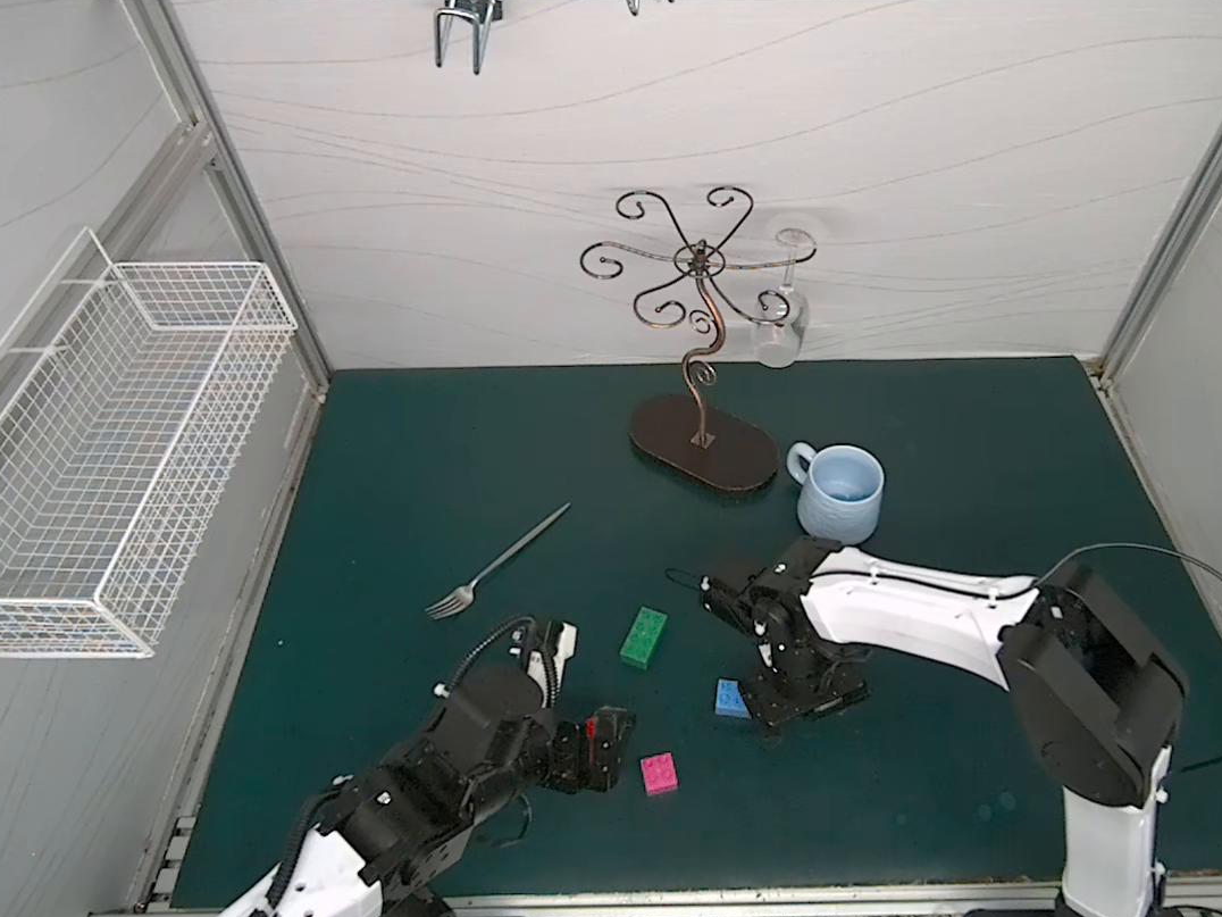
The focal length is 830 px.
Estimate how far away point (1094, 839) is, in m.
0.59
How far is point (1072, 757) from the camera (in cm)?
51.3
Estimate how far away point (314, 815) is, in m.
0.56
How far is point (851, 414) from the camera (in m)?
1.19
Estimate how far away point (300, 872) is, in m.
0.53
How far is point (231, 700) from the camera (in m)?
0.92
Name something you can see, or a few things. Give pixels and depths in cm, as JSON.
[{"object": "pink square lego brick", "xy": [659, 772], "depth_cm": 84.9}, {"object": "silver fork", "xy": [455, 605], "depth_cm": 97.5}, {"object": "bronze scroll cup stand", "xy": [689, 442], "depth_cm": 113.1}, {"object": "green lego brick", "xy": [641, 647], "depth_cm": 94.3}]
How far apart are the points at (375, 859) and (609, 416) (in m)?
0.70
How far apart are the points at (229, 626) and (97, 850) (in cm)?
28.7
